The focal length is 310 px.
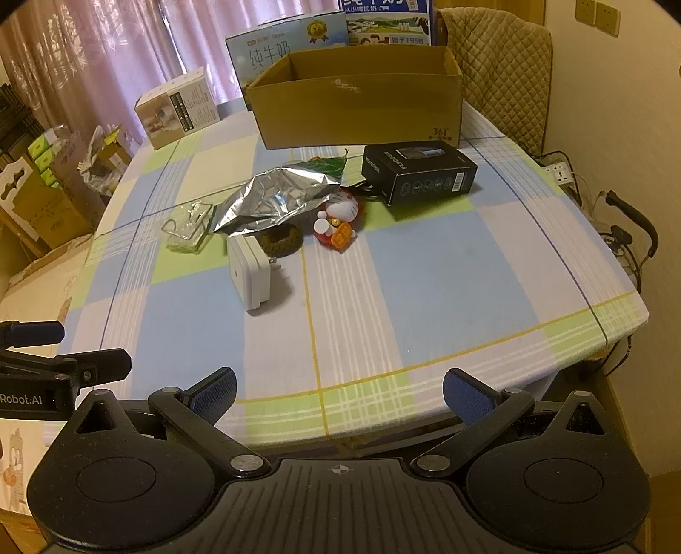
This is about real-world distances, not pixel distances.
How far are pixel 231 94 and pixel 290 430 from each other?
1.709 m

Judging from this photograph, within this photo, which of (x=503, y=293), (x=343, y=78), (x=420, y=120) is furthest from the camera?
(x=420, y=120)

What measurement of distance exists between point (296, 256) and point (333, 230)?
2.12 inches

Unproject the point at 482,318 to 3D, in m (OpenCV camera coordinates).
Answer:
(0.141, 0.023, 0.294)

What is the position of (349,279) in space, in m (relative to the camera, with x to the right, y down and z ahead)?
(0.009, -0.017, 0.341)

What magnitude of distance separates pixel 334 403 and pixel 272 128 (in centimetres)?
45.0

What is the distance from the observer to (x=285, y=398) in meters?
0.276

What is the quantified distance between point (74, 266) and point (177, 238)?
0.948 meters

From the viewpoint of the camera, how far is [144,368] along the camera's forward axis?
0.314m

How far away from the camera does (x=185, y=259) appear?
399 millimetres

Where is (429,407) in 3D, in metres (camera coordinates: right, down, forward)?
(0.077, 0.096, 0.256)

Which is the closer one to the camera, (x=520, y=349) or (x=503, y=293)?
(x=520, y=349)

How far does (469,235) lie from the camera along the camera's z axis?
35.2 cm

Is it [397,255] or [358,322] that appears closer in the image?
[358,322]

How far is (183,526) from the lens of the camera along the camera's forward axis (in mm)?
37

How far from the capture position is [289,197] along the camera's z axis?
354 millimetres

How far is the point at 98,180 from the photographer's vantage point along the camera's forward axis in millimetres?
951

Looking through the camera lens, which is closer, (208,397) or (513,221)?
(208,397)

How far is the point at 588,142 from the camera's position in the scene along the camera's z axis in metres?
0.668

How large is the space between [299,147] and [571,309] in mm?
484

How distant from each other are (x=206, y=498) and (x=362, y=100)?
0.501 meters

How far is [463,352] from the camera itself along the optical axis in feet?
0.915

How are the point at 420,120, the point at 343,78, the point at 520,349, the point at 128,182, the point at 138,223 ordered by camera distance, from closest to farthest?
the point at 520,349 < the point at 343,78 < the point at 420,120 < the point at 138,223 < the point at 128,182
